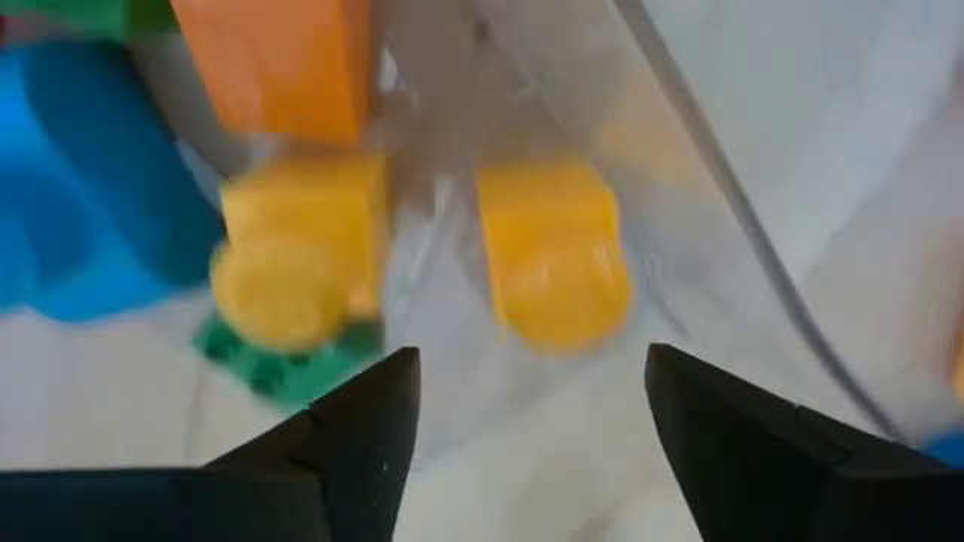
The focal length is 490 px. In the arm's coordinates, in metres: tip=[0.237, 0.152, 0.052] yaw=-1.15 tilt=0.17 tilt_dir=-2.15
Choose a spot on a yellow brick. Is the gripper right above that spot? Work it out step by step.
Yellow brick: at (580, 316)
Where the gripper would land: (502, 255)
Gap right in the image ≈ 0.010 m
Gap up in the image ≈ 0.012 m (measured parallel to the ground, though from here the point appears below the landing spot)
Image right, in the arm's axes = (cos(yaw), sin(yaw)) = (cos(-1.15), sin(-1.15)) = (0.408, -0.913)
Image up, in the arm's axes = (-sin(yaw), cos(yaw)) = (0.913, 0.408)
Move = gap right * image right + gap up * image up = 0.010 * (0.408, -0.913) + 0.012 * (0.913, 0.408) = (0.015, -0.004) m
Goal = tip + move = (0.237, 0.152) + (0.015, -0.004) = (0.252, 0.148) m
Distance to move = sqrt(0.015^2 + (-0.004)^2) = 0.016 m
Lined up (within 0.02 m)? 0.016 < 0.02, so yes
